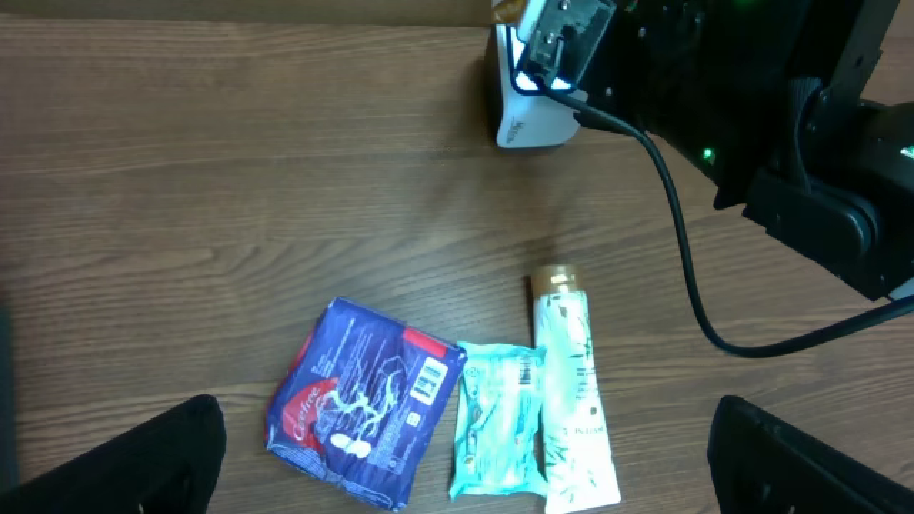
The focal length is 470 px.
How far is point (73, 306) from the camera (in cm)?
38.3
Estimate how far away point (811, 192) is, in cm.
21.0
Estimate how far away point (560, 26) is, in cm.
28.4
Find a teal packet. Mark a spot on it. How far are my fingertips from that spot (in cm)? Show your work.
Where the fingertips would meet: pixel (454, 422), depth ≈ 9.5 cm
Teal packet: pixel (496, 470), depth ≈ 37.7 cm
Ahead = object depth - fingertip depth = 37.7 - 9.5 = 28.2 cm
Right of the fingertips ≈ 3.1 cm
Down from the fingertips ≈ 13.9 cm
Total distance = √(ahead² + right² + down²) = √(28.2² + 3.1² + 13.9²) = 31.6 cm
